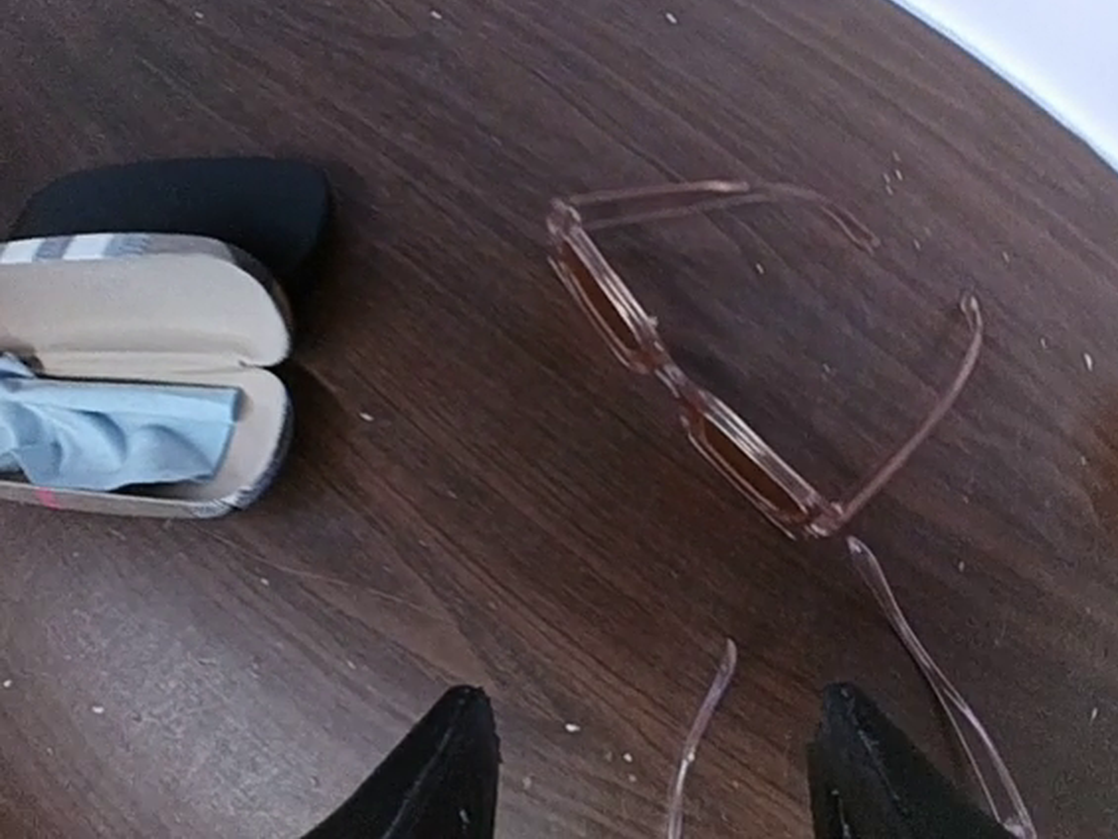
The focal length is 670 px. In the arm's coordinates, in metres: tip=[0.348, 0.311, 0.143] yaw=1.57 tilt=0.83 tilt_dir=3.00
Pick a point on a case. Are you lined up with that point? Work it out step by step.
Case: pixel (161, 309)
Going straight down, the gripper lands at: (594, 673)
Gap right in the image ≈ -0.152 m
Gap up in the image ≈ 0.104 m
Image right, in the arm's axes = (cos(yaw), sin(yaw)) = (cos(1.57), sin(1.57)) = (0.001, 1.000)
Image up, in the arm's axes = (-sin(yaw), cos(yaw)) = (-1.000, 0.001)
Move = gap right · image right + gap up · image up = -0.152 · (0.001, 1.000) + 0.104 · (-1.000, 0.001) = (-0.104, -0.152) m
New position = tip + move = (0.348, 0.311) + (-0.104, -0.152) = (0.244, 0.159) m
Distance to move = √((-0.104)² + (-0.152)²) = 0.184 m
Lined up (within 0.02 m)? 0.184 ≥ 0.02, so no
